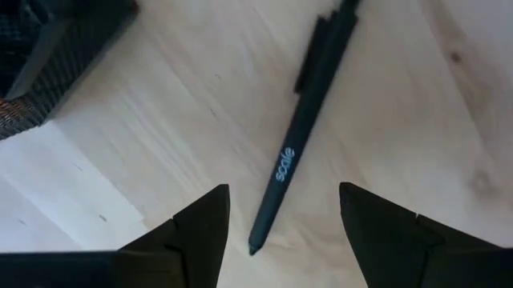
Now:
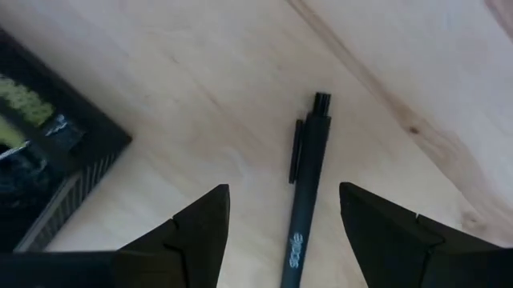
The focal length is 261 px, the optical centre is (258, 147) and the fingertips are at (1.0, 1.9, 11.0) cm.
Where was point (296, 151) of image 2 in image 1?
[308, 57]
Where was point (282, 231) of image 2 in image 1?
[275, 146]
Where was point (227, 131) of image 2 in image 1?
[238, 19]
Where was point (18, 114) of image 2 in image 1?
out of view
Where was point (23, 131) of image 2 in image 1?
out of view
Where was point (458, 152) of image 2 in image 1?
[500, 96]
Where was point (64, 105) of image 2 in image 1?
out of view
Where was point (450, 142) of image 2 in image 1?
[494, 80]
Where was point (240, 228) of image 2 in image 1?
[233, 132]
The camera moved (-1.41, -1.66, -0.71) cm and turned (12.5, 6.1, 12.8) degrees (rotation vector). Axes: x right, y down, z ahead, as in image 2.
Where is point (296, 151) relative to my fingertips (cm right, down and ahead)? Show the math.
Same point in image 1: (308, 57)
Lens distortion: small
Without the rotation = (308, 57) rotated by (-12.5, -6.1, -12.8) degrees = (264, 112)
Disparity in y = 112 − 151 = -39 px
Pixels from centre = 112 − 147 = -35 px
Depth = (focal length × move down − pixels from centre × move ahead) ÷ disparity = (261 × (-1.66) − (-35) × (-0.71)) ÷ (-39) = (-433.26 − 24.85) ÷ (-39) = -458.11 ÷ (-39) = 11.7 cm
Right of the camera = (x − centre x) × depth ÷ focal length = (296 − 258) × 11.7 ÷ 261 = 1.7 cm
Down from the camera = (y − centre y) × depth ÷ focal length = (151 − 147) × 11.7 ÷ 261 = 0.2 cm
Offset = (right, down, depth) − fingertips = (1.7, 0.2, 11.7) − (1.0, 1.9, 11.0) = (0.7, -1.7, 0.7) cm
Between the fingers? maybe
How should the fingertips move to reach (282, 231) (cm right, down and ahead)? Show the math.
Same point in image 1: (275, 146)
Lens distortion: small
Without the rotation = (275, 146) rotated by (-12.5, -6.1, -12.8) degrees = (253, 203)
Disparity in x = 253 − 282 = -29 px
Pixels from centre = 253 − 258 = -5 px
Depth = (focal length × move right − pixels from centre × move ahead) ÷ disparity = (261 × (-1.41) − (-5) × (-0.71)) ÷ (-29) = (-368.01 − 3.55) ÷ (-29) = -371.56 ÷ (-29) = 12.8 cm
Right of the camera = (x − centre x) × depth ÷ focal length = (282 − 258) × 12.8 ÷ 261 = 1.2 cm
Down from the camera = (y − centre y) × depth ÷ focal length = (231 − 147) × 12.8 ÷ 261 = 4.1 cm
Offset = (right, down, depth) − fingertips = (1.2, 4.1, 12.8) − (1.0, 1.9, 11.0) = (0.2, 2.2, 1.8) cm
Between the fingers? no
